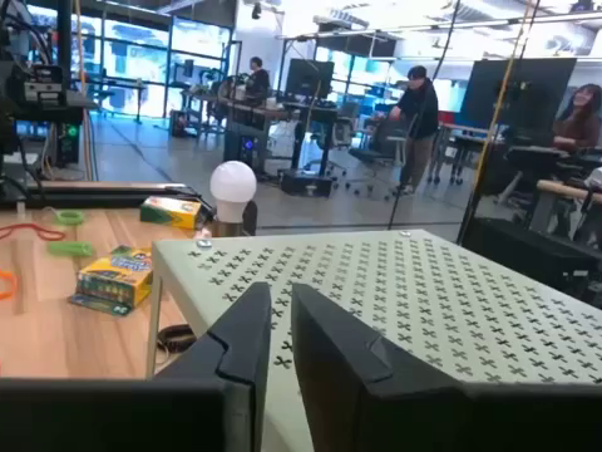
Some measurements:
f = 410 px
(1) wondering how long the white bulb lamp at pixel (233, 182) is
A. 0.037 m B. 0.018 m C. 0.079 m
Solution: C.
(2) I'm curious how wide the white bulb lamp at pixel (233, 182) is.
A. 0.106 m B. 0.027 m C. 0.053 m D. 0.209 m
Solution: C.
